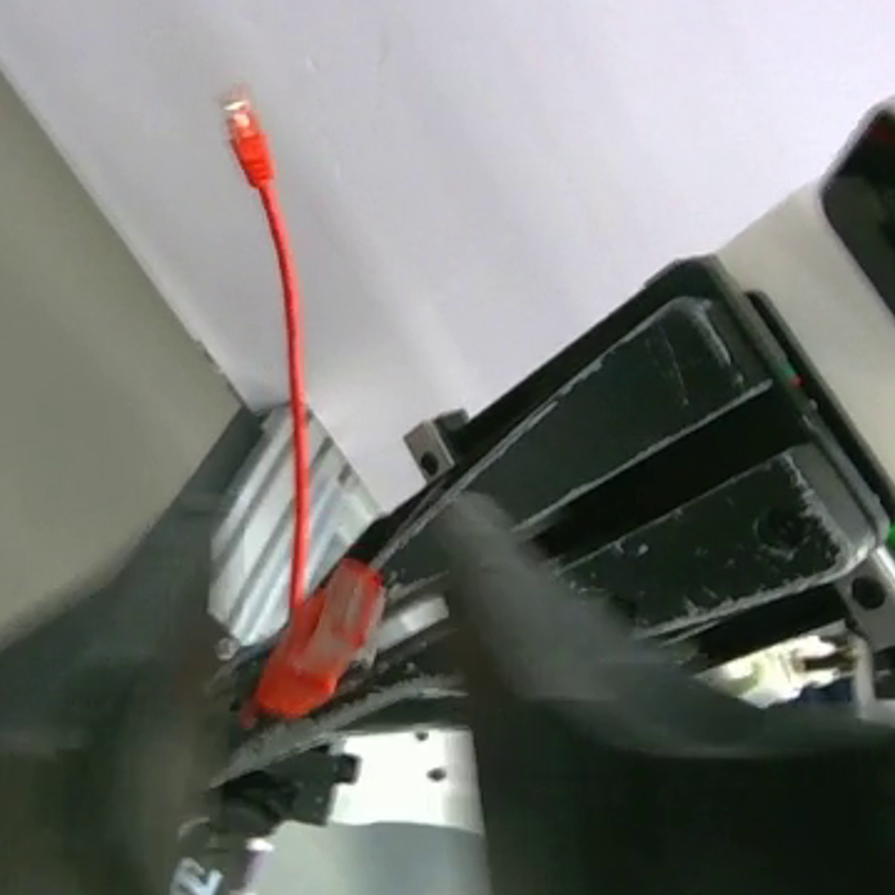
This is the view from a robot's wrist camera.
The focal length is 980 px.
The distance from the fingertips to the plug located at (320, 644) is 31 mm.
